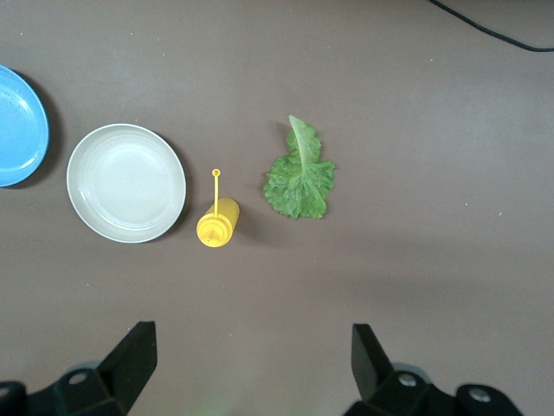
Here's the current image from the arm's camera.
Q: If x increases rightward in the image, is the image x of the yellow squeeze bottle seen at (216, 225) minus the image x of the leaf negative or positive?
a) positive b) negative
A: b) negative
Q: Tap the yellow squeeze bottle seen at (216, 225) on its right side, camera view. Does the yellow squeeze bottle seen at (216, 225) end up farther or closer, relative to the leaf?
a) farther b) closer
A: a) farther
